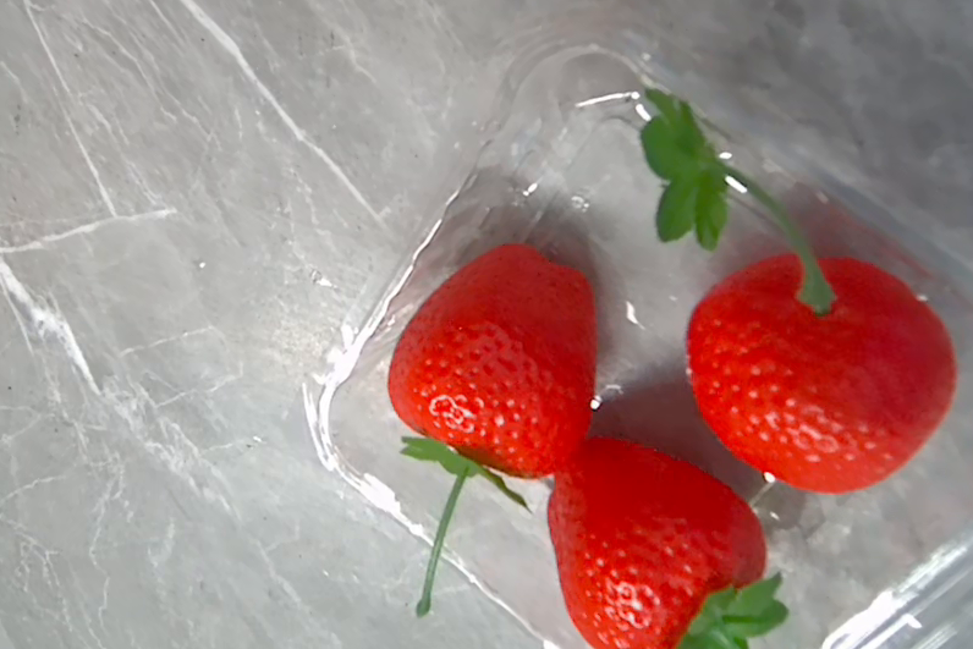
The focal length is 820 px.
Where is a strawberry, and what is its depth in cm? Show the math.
Position in the image: (493, 358)
Edge pixels: (413, 429), (586, 429)
Apparent span = 586 - 413 = 173 px
Actual span ≈ 3.3 cm
Distance = focal length * actual span / apparent span = 820 * 3.3 / 173 = 15.6 cm
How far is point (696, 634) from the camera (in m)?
0.145
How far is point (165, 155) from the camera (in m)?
0.213
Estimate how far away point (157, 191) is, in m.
0.217
